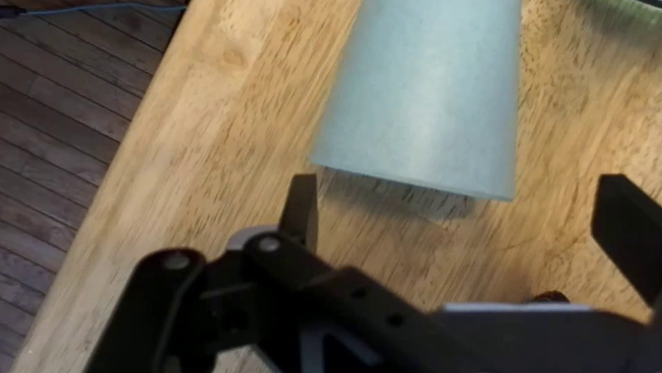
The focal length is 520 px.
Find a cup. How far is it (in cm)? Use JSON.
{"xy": [430, 49], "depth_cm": 19.2}
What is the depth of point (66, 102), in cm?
118.0
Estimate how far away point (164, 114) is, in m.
0.264
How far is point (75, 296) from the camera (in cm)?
27.1
